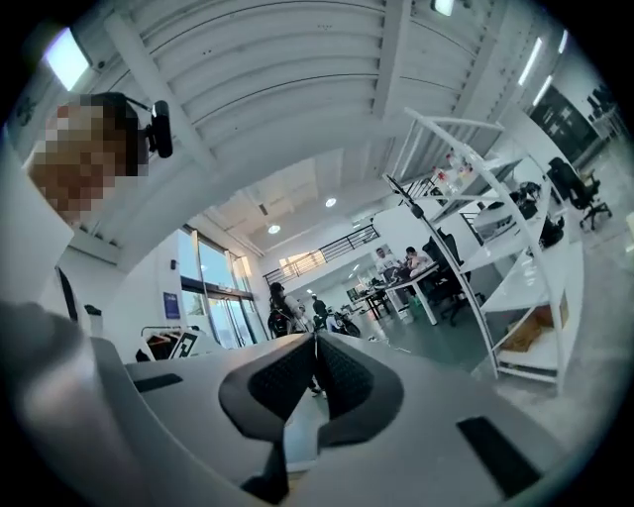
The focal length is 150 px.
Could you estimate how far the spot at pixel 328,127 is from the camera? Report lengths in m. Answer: 1.28m
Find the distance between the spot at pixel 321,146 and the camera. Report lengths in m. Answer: 1.38m
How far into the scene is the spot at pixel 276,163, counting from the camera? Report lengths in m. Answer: 1.38m
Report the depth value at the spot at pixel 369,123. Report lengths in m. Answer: 1.33m
